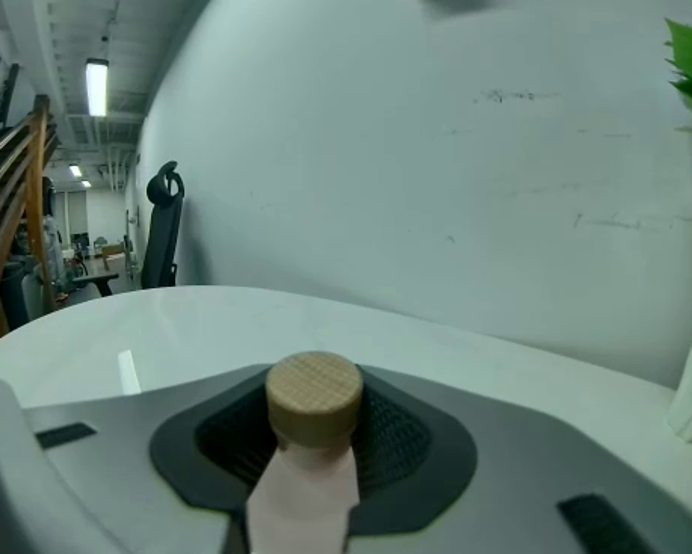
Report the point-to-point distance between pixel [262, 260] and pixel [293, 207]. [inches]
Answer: 7.7
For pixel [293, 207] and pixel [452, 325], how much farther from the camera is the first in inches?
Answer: 6.1
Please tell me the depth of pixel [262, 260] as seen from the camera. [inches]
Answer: 23.3
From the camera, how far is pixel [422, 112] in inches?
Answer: 11.0
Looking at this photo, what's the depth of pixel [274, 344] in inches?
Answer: 10.9
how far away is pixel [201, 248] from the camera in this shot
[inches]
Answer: 34.9
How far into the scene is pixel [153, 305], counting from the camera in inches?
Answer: 13.9
